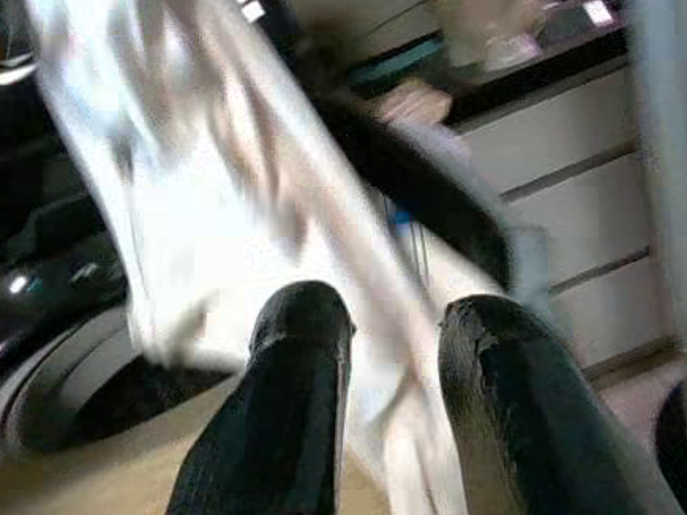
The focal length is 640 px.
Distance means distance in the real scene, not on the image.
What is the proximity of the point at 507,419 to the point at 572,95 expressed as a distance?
0.92 metres

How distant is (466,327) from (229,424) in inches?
1.42

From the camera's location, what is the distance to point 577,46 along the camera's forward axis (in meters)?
0.90

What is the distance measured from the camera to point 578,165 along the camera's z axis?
3.090 ft

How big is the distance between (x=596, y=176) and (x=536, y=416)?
96.9 cm

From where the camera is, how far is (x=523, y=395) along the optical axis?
2.67 inches

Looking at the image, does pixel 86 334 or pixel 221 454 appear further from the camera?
pixel 86 334

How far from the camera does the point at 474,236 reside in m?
0.39

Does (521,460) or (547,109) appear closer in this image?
(521,460)

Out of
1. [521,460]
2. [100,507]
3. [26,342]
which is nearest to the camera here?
[521,460]

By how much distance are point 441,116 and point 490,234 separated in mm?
574

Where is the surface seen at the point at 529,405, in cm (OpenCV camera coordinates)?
(1.9, 1.5, 6.6)

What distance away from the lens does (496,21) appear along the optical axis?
0.97 metres

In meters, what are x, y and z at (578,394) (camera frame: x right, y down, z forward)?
(0.025, 0.015, 0.068)

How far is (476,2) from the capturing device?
990 mm

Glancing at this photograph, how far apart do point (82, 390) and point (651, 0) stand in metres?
0.64

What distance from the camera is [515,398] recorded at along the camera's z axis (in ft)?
0.22

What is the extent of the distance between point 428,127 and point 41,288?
0.43 m

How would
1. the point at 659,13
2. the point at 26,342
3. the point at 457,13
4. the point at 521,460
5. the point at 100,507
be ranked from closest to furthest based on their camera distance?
the point at 521,460 < the point at 659,13 < the point at 100,507 < the point at 26,342 < the point at 457,13

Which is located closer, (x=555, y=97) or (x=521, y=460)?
(x=521, y=460)

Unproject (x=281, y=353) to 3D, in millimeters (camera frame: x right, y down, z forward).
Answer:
(-7, 12, 77)

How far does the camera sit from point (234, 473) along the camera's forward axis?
61mm

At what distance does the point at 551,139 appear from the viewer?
92.6cm
